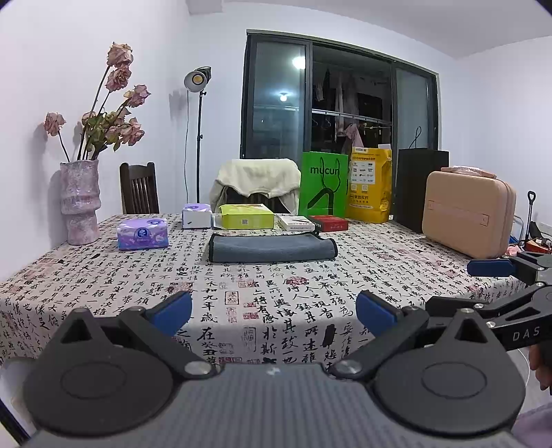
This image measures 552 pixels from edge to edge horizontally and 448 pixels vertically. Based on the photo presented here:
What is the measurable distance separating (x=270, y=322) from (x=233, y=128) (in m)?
2.163

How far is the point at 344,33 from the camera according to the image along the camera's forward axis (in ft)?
6.887

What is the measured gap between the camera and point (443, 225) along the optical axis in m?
0.686

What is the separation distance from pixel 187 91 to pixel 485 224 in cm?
220.4

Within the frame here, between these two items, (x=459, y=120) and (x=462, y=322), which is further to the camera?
(x=459, y=120)

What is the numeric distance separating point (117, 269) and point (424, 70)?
3.542 metres

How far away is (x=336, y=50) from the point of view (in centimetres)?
228.3

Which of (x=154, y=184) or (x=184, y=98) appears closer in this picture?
(x=154, y=184)

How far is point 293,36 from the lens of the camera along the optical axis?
208.0 cm

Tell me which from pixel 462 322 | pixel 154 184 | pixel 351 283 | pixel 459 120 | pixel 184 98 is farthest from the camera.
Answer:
pixel 459 120

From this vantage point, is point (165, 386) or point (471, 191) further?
point (471, 191)

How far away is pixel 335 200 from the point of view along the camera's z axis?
1003 millimetres

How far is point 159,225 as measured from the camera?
1.969ft

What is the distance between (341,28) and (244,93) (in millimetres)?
1342

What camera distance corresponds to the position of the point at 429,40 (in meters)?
2.204

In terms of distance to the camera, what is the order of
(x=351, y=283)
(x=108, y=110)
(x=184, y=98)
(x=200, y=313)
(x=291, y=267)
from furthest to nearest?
1. (x=184, y=98)
2. (x=108, y=110)
3. (x=291, y=267)
4. (x=351, y=283)
5. (x=200, y=313)

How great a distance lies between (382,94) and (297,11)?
6.156 ft

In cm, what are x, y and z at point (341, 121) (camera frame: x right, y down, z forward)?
(95.4, -153.7, 335.8)

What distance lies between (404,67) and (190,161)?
2.671 meters

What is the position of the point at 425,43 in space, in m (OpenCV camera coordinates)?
(1.947, -2.389, 2.219)

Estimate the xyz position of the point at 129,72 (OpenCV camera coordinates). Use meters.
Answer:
(-0.372, -0.402, 0.492)

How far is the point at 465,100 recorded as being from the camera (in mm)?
2449

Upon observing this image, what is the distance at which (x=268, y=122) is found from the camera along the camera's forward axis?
2.371 metres
